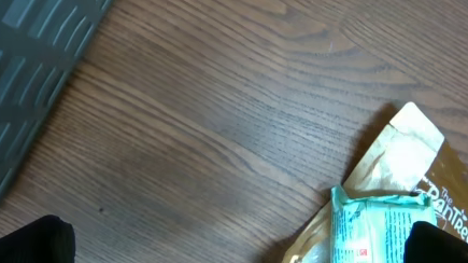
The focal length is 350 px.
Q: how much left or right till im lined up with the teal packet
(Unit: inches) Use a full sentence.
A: I need to move sideways to line up with the teal packet, and the move is 3.9 inches to the right.
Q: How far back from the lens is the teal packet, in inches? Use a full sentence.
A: The z-distance from the camera to the teal packet is 9.9 inches.
